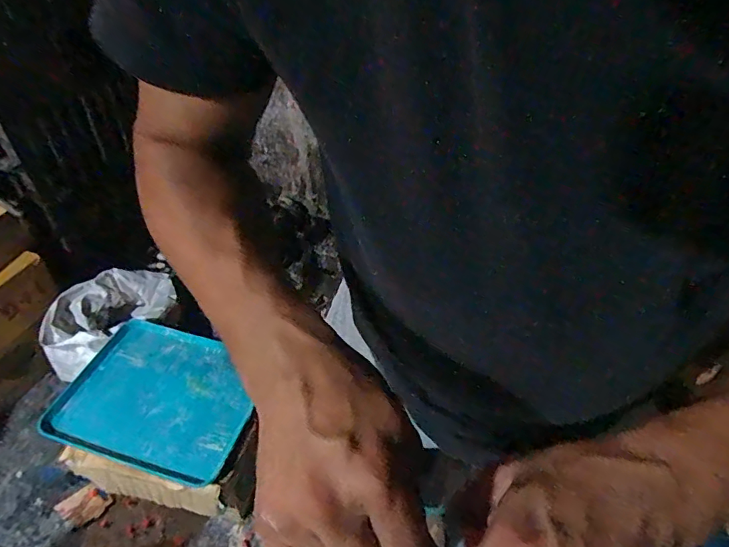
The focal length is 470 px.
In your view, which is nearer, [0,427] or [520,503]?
[520,503]

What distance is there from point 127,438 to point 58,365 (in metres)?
0.415

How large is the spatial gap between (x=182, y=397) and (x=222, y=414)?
0.390 feet

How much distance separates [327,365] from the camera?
243 mm

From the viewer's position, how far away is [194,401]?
1144 mm

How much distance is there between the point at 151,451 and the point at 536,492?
1043 millimetres

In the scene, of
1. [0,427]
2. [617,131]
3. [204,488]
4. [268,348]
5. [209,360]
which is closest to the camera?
[268,348]

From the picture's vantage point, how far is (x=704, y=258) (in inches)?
13.26

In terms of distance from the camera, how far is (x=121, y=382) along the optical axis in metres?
1.177

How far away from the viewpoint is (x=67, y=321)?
1.332m

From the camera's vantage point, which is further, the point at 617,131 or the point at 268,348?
the point at 617,131

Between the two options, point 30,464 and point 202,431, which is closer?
point 202,431

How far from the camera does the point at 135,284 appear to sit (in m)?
1.486

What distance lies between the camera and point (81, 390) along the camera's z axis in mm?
1148

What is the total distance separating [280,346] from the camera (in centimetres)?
26.3

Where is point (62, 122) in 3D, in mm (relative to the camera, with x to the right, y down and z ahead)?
(-852, -426, 1315)

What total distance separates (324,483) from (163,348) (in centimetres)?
118.0

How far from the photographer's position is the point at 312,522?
203 millimetres

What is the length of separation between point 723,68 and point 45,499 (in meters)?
1.606

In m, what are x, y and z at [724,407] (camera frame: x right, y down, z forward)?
(0.196, 0.073, 0.253)

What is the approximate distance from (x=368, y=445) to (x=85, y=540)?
130.9 centimetres

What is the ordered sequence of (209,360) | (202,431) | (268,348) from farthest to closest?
(209,360), (202,431), (268,348)

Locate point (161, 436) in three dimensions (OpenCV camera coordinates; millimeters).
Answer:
(-470, 378, 1080)
